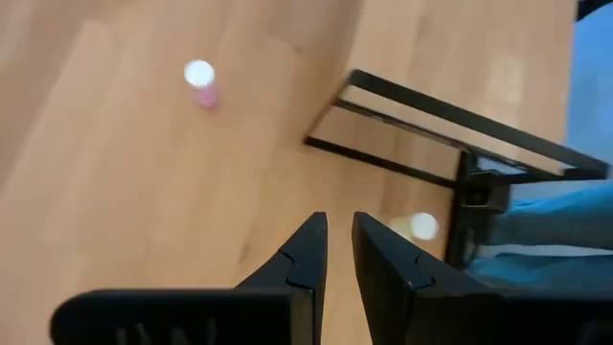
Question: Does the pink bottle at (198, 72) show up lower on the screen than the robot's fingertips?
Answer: No.

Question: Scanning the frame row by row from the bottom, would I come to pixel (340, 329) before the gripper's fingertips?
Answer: Yes.

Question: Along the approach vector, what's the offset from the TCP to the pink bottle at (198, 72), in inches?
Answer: It's 8.3 inches.

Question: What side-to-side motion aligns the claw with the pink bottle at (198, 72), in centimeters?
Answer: Roughly 11.6 centimeters left.

